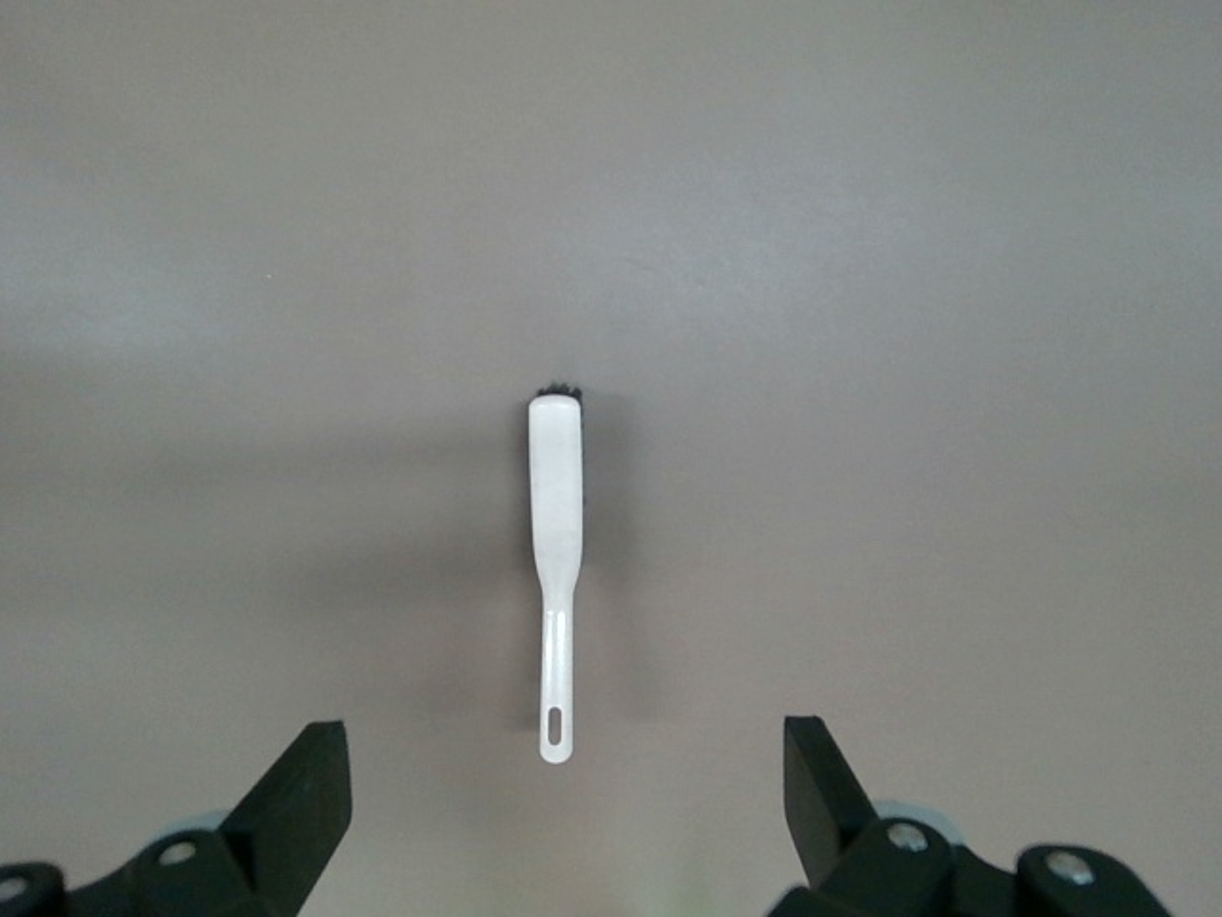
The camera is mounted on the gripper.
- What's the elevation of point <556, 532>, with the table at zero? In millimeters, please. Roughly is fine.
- 39 mm
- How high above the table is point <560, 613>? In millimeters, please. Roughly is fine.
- 39 mm
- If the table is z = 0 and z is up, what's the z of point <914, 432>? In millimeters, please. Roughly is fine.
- 0 mm
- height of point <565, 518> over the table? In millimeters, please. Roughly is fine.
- 39 mm
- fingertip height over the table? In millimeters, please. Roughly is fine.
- 440 mm
